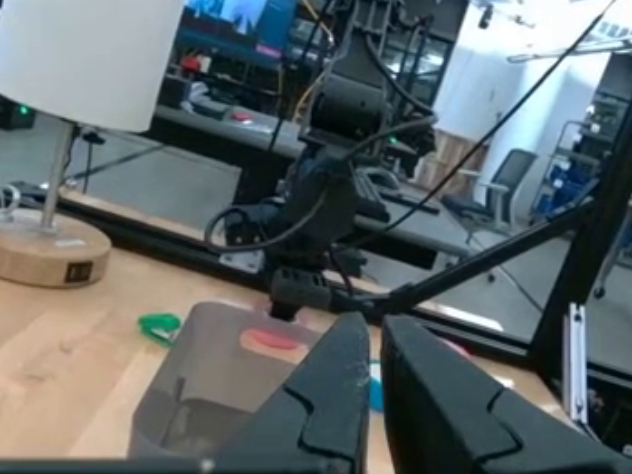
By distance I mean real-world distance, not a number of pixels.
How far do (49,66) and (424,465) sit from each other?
534mm

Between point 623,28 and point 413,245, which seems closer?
point 413,245

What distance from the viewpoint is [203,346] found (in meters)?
0.458

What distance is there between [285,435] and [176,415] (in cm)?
41.0

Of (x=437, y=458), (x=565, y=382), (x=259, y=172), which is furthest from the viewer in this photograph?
(x=259, y=172)

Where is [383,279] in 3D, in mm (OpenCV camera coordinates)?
(111, 70, 977)

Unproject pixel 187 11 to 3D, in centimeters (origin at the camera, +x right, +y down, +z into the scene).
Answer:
(-24.5, -42.9, 110.8)

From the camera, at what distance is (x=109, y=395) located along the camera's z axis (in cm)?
44.3

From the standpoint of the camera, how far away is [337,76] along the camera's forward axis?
1.843 feet

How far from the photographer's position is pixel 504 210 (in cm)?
480.2

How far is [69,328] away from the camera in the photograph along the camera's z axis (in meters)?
0.517

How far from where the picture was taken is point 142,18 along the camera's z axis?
536 mm

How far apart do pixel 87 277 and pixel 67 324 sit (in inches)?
3.57

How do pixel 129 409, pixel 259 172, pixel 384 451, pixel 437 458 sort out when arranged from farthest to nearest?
pixel 259 172 → pixel 384 451 → pixel 129 409 → pixel 437 458

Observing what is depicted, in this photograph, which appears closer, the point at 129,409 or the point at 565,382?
the point at 129,409

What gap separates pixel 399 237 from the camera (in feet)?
3.520

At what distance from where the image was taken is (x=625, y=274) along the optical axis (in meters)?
5.458

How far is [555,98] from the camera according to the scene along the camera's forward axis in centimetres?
493.8

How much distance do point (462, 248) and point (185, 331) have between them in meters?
0.740

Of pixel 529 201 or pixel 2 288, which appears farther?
pixel 529 201

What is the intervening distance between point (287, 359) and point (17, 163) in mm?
3486

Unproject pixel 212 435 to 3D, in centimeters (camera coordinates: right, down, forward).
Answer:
(-7.6, 14.6, 43.4)

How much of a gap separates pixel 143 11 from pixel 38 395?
34.4 cm
